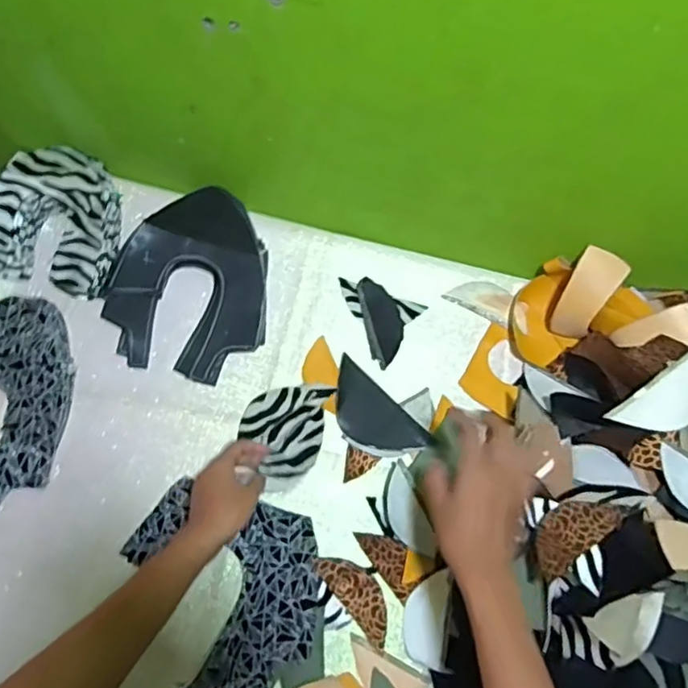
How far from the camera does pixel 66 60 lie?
0.601 meters

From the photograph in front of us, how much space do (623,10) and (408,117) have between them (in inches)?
7.50

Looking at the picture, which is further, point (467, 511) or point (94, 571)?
point (94, 571)

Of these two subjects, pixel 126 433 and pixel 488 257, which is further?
pixel 488 257

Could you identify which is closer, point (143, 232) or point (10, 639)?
point (10, 639)

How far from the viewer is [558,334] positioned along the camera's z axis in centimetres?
75.9

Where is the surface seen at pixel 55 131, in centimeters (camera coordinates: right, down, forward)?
(-37.2, -27.4, 72.1)

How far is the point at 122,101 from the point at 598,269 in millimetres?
569

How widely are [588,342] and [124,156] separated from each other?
61.1cm

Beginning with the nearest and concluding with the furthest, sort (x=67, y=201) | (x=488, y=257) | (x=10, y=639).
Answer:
(x=10, y=639) < (x=67, y=201) < (x=488, y=257)

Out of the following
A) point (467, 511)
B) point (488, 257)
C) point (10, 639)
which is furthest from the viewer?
point (488, 257)

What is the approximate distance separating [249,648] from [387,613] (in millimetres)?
141

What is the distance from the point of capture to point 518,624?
1.530ft

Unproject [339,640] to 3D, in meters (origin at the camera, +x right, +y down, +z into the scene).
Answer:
(-0.009, 0.286, 0.619)

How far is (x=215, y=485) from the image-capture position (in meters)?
0.556

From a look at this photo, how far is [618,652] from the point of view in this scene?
56.2cm

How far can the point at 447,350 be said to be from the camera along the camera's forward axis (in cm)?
74.3

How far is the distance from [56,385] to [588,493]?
21.88 inches

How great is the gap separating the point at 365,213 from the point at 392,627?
0.456 m

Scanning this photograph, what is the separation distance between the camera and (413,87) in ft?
1.714

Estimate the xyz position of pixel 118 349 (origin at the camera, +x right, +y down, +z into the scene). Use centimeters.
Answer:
(-26.6, 0.4, 68.4)

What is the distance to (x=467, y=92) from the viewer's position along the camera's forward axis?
520 mm

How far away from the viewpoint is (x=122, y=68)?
59.1 cm
